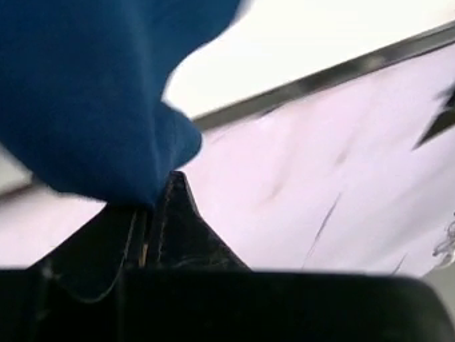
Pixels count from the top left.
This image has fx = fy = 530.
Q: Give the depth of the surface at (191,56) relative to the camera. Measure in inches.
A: 8.6 inches
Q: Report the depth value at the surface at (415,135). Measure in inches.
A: 18.4 inches
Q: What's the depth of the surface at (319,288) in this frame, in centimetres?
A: 3.5 centimetres
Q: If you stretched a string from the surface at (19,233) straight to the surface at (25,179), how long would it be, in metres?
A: 0.031 metres
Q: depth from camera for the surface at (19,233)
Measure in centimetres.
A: 22.5 centimetres
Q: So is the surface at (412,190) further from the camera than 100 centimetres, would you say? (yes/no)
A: no
